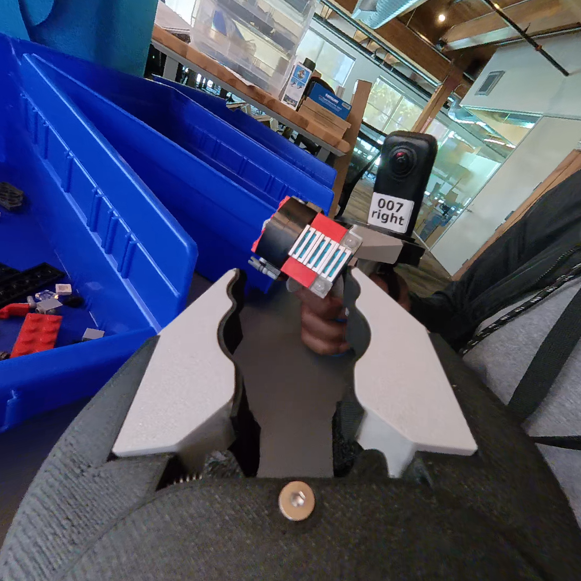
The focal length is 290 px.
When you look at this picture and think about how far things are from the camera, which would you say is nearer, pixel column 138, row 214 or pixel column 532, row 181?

Pixel column 138, row 214.

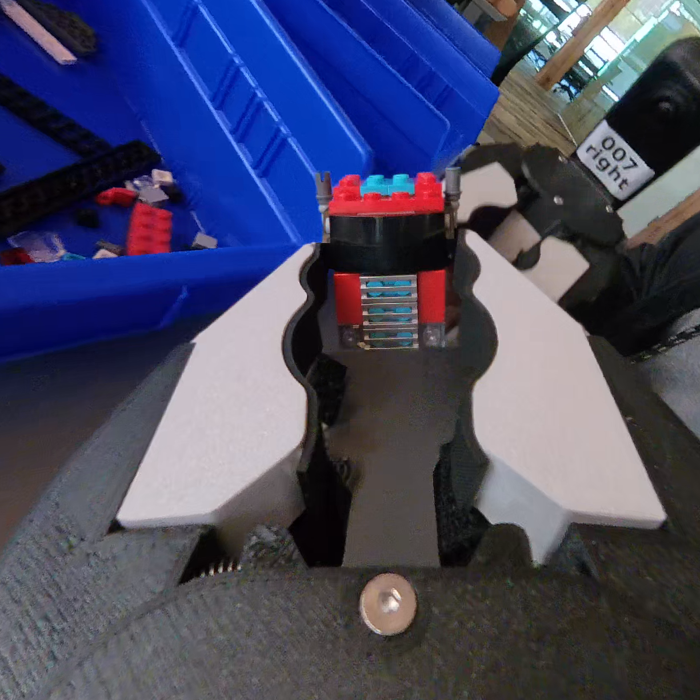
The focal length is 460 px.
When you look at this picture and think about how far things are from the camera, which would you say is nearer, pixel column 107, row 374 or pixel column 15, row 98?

Pixel column 107, row 374.

